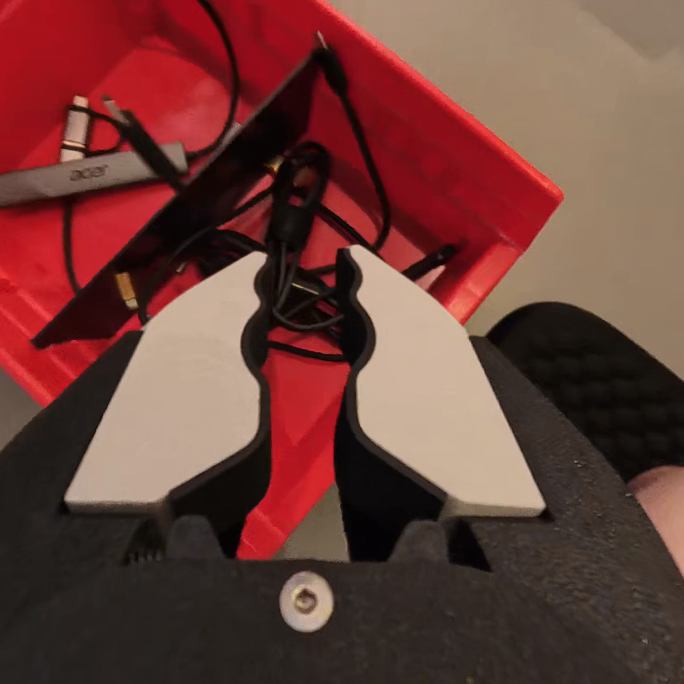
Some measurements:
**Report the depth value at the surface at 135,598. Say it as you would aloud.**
Two inches

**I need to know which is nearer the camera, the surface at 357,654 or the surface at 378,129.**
The surface at 357,654

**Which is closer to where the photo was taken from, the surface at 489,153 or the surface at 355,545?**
The surface at 489,153

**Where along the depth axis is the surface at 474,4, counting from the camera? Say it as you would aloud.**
Twelve inches

